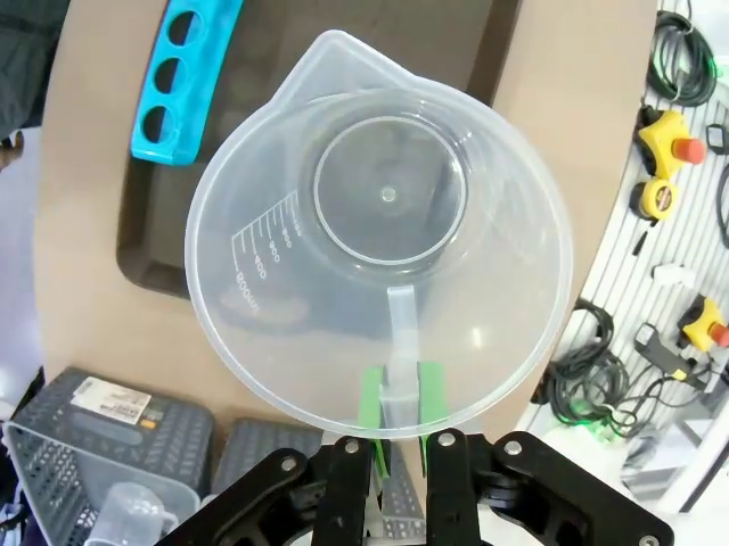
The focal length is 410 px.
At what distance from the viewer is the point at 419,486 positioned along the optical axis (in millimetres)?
506

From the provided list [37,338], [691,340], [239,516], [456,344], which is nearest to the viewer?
[239,516]

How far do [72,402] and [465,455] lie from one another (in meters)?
0.424

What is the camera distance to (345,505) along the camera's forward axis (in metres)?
0.082

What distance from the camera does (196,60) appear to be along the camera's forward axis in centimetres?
25.6

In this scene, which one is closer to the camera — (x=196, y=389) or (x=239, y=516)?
(x=239, y=516)

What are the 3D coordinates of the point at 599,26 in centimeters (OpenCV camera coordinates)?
(23.8, -25.9, 31.8)

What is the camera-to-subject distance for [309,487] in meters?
0.093

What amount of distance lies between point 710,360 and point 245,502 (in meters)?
0.955

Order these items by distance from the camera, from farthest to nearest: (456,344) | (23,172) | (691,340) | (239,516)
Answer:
(23,172) > (691,340) > (456,344) > (239,516)

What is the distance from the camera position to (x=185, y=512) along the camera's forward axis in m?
0.479

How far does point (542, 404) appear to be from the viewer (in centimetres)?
61.3

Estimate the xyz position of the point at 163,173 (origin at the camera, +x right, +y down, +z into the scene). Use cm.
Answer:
(-18.3, -9.6, 33.3)

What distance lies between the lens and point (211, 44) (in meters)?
0.267

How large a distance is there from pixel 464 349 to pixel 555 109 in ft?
1.053

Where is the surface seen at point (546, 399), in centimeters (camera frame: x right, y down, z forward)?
(28.9, 19.4, 60.6)

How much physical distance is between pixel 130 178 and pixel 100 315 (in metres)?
0.168

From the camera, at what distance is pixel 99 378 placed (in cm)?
40.5

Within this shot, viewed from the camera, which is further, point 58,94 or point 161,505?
point 161,505

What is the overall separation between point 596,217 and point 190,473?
0.479 m

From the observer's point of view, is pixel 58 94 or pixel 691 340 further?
pixel 691 340

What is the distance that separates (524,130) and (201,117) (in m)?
0.290

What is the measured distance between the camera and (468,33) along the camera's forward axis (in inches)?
12.37
